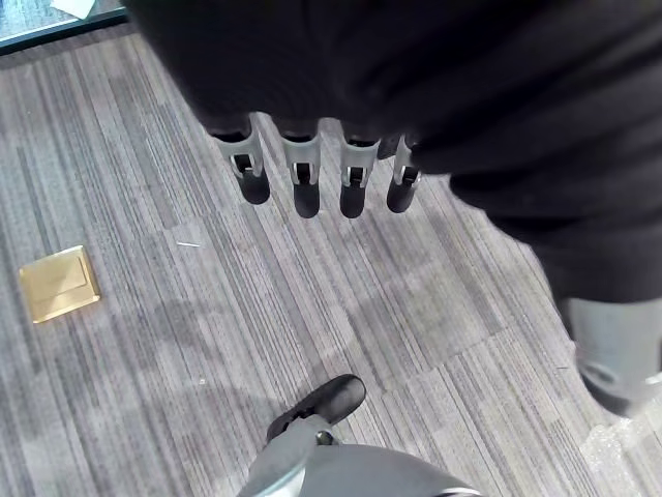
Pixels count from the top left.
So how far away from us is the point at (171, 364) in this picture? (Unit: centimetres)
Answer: 61.4 cm.
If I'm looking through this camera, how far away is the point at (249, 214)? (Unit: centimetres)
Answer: 69.0 cm.
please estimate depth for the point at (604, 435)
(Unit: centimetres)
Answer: 67.3 cm.
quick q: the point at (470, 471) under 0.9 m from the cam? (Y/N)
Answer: Y.
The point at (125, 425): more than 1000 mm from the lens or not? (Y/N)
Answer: N.
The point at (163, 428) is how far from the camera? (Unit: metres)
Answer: 0.592 m.
